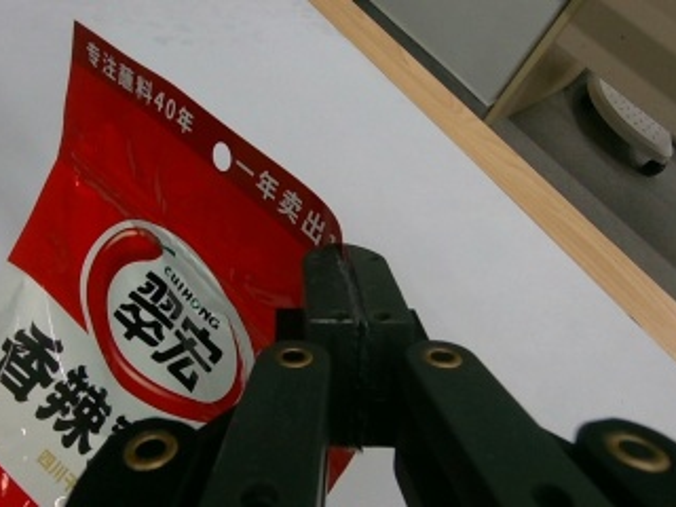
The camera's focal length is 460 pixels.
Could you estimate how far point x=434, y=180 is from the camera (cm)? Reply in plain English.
It's roughly 39.5 centimeters from the lens.
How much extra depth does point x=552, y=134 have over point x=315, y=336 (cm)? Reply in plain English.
Approximately 155.8 centimeters.
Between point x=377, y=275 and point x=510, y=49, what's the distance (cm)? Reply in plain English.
Just about 148.6 centimeters.
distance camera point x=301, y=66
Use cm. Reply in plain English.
42.6 centimeters, roughly.
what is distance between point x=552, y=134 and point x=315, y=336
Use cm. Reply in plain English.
Best guess: 177.5 centimeters.
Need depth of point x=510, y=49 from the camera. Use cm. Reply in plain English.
Around 136.9 centimeters.
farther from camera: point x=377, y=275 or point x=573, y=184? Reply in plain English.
Point x=573, y=184, by depth.
